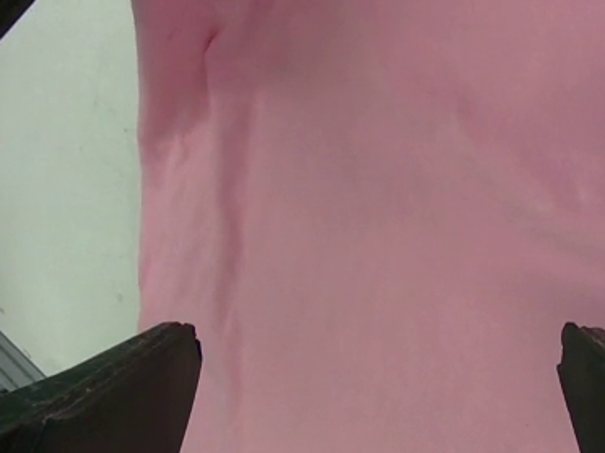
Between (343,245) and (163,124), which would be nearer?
(343,245)

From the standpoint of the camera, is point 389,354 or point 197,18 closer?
point 389,354

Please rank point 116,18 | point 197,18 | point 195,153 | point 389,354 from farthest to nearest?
point 116,18 > point 195,153 > point 197,18 > point 389,354

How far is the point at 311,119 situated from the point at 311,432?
6.78 inches

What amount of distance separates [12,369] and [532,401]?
0.61 m

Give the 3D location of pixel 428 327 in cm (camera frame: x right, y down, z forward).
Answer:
(5.7, 4.6, 28.5)

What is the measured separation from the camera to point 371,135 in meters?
0.29

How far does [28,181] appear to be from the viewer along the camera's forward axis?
61.1cm

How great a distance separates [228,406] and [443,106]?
0.25 metres

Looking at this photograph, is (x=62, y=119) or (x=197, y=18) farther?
(x=62, y=119)

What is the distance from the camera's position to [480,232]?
258 millimetres

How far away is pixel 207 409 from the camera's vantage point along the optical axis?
0.43 metres

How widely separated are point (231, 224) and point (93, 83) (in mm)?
184

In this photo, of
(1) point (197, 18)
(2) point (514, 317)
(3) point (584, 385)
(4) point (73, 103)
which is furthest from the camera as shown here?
(4) point (73, 103)

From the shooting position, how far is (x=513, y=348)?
0.25 m

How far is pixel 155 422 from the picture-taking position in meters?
0.12

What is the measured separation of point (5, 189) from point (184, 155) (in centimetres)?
32.4

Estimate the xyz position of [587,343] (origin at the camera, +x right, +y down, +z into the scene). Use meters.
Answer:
(0.056, 0.023, 0.121)

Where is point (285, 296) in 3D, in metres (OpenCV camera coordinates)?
(-0.009, 0.039, 0.358)

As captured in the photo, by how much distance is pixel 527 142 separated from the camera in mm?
236

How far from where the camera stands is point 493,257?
25.4 cm

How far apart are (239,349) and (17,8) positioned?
0.754 feet

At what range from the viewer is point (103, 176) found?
500 millimetres
